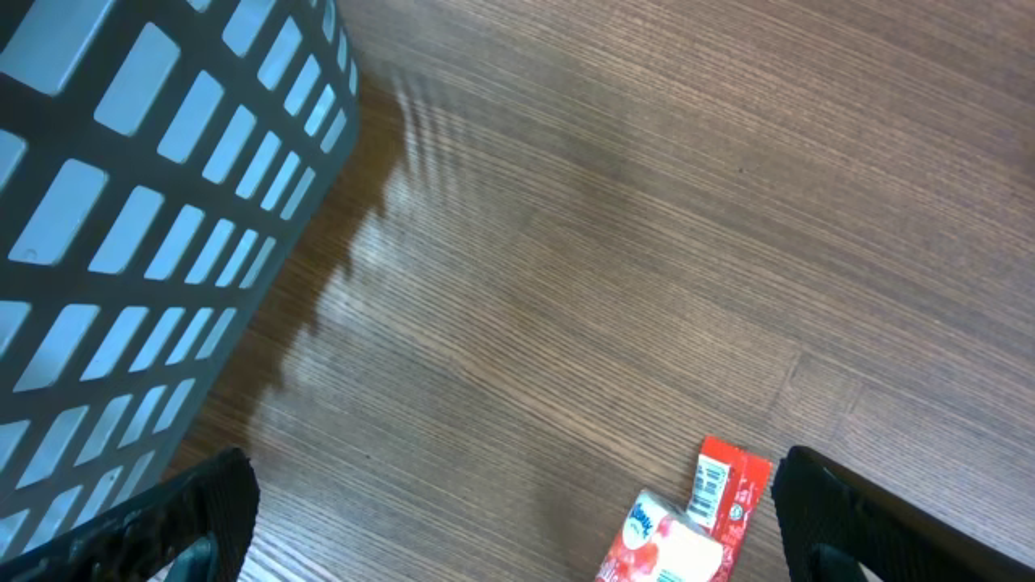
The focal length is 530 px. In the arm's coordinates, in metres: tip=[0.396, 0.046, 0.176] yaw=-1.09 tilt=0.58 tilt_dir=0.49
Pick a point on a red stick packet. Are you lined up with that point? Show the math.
Red stick packet: at (731, 482)
Where the gripper would land: (519, 399)
Offset right in the picture ≈ 0.109 m
Offset up in the picture ≈ -0.041 m
Picture right, in the arm's axes = (cos(yaw), sin(yaw)) = (cos(-1.09), sin(-1.09)) = (0.462, -0.887)
Picture up, in the arm's axes = (-sin(yaw), cos(yaw)) = (0.887, 0.462)
Move = offset right × picture right + offset up × picture up = 0.109 × (0.462, -0.887) + (-0.041) × (0.887, 0.462) = (0.014, -0.116) m
New position = tip + move = (0.396, 0.046) + (0.014, -0.116) = (0.410, -0.070) m
Distance to move = √(0.014² + (-0.116)²) = 0.117 m
Lined up (within 0.02 m)? 0.117 ≥ 0.02, so no
